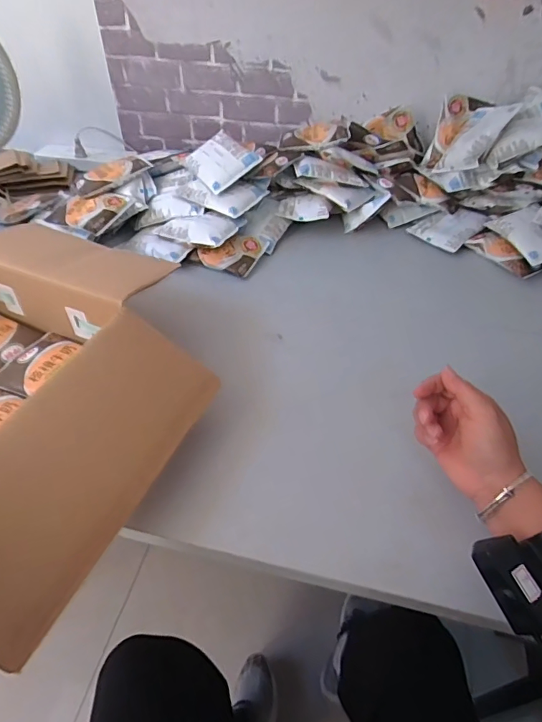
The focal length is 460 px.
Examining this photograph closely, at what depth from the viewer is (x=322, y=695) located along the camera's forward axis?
95.6cm

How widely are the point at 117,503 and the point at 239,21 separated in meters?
0.852

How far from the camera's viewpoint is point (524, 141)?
0.729 m

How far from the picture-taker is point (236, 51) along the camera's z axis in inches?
33.47

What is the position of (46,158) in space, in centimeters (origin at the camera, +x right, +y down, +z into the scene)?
(-49.4, -44.6, 100.8)

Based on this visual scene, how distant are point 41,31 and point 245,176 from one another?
0.566m

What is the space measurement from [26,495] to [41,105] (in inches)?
38.34

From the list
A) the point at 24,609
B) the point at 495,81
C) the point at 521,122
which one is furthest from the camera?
the point at 495,81

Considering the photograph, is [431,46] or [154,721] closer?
[154,721]

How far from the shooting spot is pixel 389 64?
814 mm

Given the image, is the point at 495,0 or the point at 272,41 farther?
the point at 272,41

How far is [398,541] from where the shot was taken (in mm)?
459

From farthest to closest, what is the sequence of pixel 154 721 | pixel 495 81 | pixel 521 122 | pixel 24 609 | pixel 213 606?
pixel 213 606
pixel 495 81
pixel 521 122
pixel 154 721
pixel 24 609

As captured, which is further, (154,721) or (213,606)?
(213,606)

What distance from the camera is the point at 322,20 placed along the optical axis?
31.55 inches

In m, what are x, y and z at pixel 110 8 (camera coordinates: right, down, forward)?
(-0.296, -0.648, 0.842)

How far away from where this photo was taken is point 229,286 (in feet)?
2.309

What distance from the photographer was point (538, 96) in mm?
781

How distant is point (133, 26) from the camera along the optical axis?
0.855 m

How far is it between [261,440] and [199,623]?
27.26 inches

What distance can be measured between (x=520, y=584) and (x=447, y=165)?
689 millimetres

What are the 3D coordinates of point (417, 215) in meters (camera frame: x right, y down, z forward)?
(0.271, -0.268, 0.845)

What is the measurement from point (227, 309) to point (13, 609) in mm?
444
